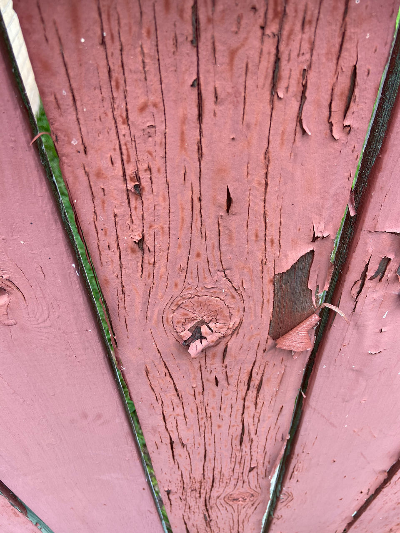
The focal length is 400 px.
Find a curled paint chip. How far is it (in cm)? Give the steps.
Position in the image: (302, 332)
Opposite edges: (281, 348), (336, 307)
Span in pixels = sqrt((336 - 281)^2 + (348 - 307)^2) = 69 px
True span: about 3.6 cm
Distance from the camera = focal length * true span / span in pixels = 400 * 3.6 / 69 = 20.9 cm
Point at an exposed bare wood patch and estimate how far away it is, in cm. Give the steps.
Position in the image: (291, 297)
Opposite edges: (278, 337), (311, 250)
Span in pixels = sqrt((311 - 278)^2 + (337 - 250)^2) = 93 px
True span: about 4.7 cm
Distance from the camera = focal length * true span / span in pixels = 400 * 4.7 / 93 = 20.2 cm
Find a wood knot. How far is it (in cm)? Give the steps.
Position in the image: (205, 317)
Opposite edges: (174, 335), (239, 297)
Span in pixels = sqrt((239 - 174)^2 + (335 - 297)^2) = 75 px
True span: about 3.8 cm
Distance from the camera = focal length * true span / span in pixels = 400 * 3.8 / 75 = 20.3 cm
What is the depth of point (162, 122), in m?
0.15
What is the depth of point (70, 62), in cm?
14.4
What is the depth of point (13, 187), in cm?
16.1
